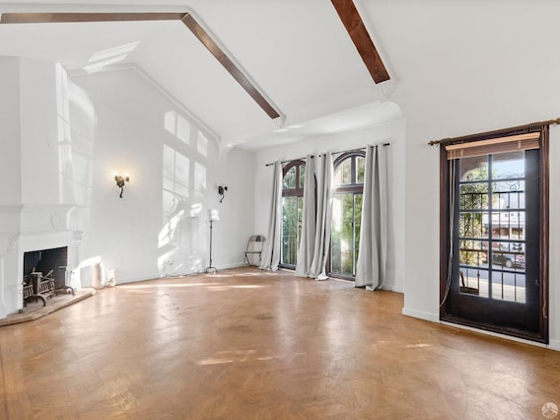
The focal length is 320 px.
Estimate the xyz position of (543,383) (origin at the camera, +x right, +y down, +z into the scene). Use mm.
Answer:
(2128, 1395, 2475)

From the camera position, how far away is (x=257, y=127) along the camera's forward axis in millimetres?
6572

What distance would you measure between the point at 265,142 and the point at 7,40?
4.54m

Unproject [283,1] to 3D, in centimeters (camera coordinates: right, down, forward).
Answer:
(5, -261, 399)

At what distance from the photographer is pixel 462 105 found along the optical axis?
12.2 ft

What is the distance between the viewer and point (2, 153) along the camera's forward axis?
4135mm

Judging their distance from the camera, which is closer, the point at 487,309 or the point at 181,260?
the point at 487,309

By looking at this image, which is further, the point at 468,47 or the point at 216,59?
the point at 216,59

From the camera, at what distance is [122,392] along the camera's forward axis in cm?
246

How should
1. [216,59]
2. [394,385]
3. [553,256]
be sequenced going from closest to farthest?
[394,385] → [553,256] → [216,59]

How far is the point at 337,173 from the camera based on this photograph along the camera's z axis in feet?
21.9

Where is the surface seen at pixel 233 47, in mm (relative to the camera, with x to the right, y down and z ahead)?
(-719, -2518, 4972)

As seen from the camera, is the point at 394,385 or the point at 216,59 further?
the point at 216,59

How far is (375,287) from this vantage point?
5632 millimetres

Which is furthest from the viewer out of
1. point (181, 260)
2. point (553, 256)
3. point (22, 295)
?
point (181, 260)

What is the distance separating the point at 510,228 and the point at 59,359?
4.78 meters

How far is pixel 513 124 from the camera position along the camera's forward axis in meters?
3.35

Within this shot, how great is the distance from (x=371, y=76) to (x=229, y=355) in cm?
396

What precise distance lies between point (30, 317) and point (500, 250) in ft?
18.8

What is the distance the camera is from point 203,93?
20.8 feet

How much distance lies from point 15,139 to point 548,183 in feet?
20.5

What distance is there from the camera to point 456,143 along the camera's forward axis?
377cm

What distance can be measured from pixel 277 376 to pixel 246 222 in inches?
231
